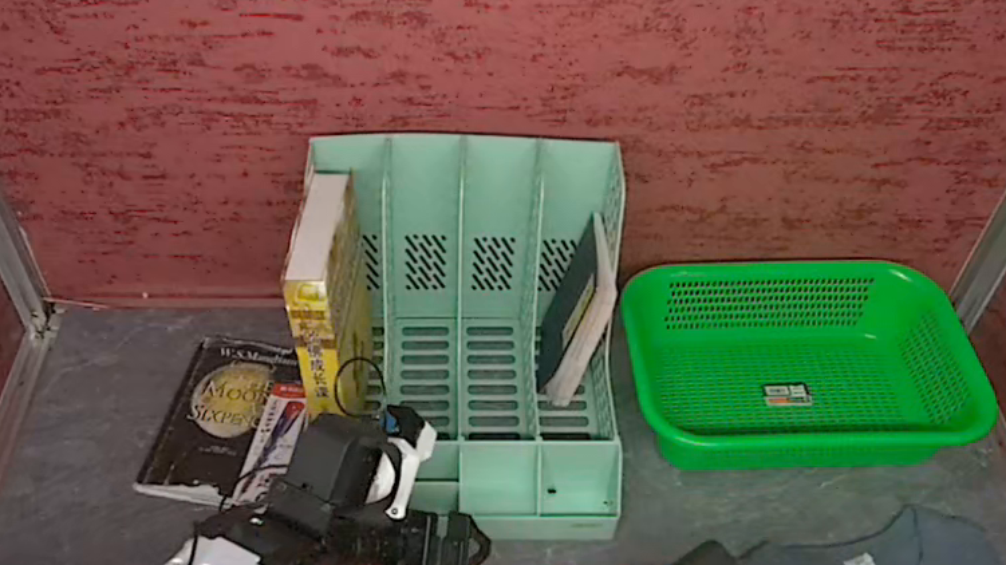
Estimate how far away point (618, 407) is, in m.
1.02
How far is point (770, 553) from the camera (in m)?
1.00
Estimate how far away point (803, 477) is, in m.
1.08
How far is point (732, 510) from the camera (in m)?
1.05
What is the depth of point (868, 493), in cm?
106.7
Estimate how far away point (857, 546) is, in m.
1.00
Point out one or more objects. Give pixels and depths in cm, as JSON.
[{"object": "green plastic basket", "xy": [732, 367], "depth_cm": 117.1}, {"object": "thin book in organizer", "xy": [579, 320], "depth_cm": 103.1}]
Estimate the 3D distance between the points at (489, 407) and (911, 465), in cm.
48.5
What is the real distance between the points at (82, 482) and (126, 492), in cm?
5.2
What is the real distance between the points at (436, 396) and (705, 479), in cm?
32.2
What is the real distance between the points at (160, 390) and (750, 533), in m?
0.69
